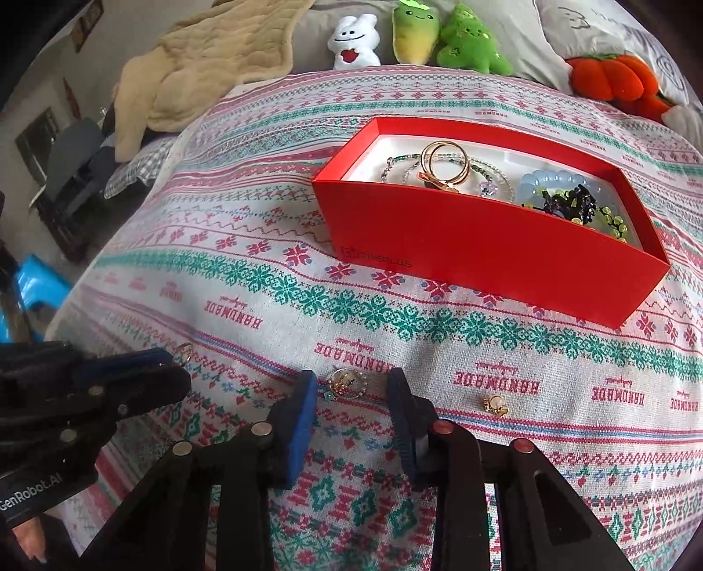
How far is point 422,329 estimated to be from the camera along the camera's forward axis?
0.411 feet

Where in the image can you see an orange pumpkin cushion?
(615, 83)

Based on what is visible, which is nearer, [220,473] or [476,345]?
[220,473]

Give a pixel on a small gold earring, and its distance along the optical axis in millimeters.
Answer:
[495,404], 100 millimeters

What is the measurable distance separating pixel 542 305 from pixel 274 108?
0.47 m

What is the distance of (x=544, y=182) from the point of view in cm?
11.2

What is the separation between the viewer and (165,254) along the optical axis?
6.89 inches

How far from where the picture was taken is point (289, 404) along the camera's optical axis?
8.9 centimetres

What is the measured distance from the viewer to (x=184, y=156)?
1.543 feet

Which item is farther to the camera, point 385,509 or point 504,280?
point 504,280

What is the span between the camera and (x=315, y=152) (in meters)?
0.23

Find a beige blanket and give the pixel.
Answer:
[211, 60]

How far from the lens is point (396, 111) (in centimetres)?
27.1

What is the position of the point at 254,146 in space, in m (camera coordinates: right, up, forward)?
(-0.120, 0.200, 0.274)

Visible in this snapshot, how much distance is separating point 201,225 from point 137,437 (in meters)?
0.16

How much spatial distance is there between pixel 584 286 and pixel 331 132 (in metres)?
0.25

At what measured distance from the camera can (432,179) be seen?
12.0 cm

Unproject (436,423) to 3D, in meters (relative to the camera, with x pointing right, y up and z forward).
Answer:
(0.027, -0.037, 0.079)

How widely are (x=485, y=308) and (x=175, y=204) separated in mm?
286

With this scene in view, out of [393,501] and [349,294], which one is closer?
[393,501]

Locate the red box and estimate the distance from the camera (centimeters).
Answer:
(482, 259), 11.4 centimeters
